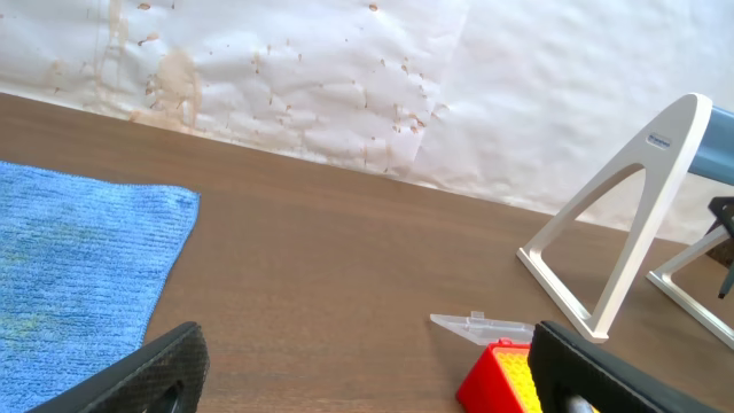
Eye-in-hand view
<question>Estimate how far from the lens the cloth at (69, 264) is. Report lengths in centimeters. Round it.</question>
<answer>Roughly 30 cm from the viewpoint.</answer>
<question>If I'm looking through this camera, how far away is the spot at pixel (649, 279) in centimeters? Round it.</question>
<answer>64 cm.</answer>
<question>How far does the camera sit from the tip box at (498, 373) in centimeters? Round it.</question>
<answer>That's 28 cm.</answer>
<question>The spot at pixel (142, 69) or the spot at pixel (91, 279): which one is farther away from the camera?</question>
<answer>The spot at pixel (142, 69) is more distant.</answer>
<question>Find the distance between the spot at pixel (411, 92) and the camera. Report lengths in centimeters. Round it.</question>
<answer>It's about 60 cm away.</answer>
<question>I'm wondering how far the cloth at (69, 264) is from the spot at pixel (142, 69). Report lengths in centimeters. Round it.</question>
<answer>Best guess: 34 cm.</answer>
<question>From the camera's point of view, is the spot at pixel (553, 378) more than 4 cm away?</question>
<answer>yes</answer>
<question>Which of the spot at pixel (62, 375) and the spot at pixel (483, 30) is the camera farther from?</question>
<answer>The spot at pixel (483, 30) is the farther one.</answer>
